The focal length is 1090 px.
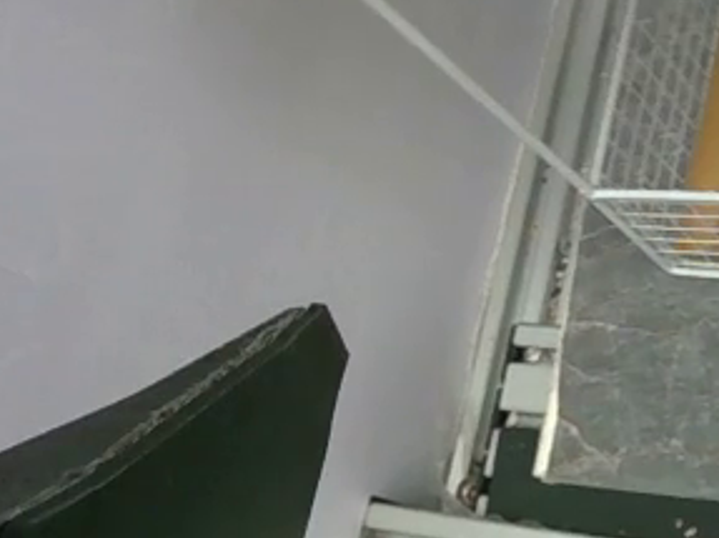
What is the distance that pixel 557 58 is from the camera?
50.2 centimetres

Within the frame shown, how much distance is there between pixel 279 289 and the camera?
17.42 inches

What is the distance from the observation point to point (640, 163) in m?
0.47

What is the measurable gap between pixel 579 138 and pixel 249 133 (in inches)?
5.90

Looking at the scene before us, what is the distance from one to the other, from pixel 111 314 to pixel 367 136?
0.14m

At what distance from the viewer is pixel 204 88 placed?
410mm

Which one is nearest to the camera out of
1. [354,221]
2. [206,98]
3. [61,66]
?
[61,66]

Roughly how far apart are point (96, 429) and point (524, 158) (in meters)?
0.44

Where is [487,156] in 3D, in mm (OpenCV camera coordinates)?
(63, -56, 536)

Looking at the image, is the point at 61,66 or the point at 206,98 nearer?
the point at 61,66

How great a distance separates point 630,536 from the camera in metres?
0.42

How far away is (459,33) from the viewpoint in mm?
466

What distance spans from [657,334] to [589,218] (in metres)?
0.07

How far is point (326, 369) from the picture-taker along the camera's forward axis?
15.0 cm

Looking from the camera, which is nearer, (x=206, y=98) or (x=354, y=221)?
(x=206, y=98)

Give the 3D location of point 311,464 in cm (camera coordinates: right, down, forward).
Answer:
(-0.5, 2.4, 14.4)

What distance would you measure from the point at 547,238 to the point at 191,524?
0.40m

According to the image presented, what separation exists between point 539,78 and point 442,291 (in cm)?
11.0

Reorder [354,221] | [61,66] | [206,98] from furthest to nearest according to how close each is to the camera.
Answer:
[354,221], [206,98], [61,66]

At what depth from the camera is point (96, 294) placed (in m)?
0.38

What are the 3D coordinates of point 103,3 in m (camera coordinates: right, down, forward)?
(-0.079, -0.087, 0.377)

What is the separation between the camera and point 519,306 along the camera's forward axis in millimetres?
500
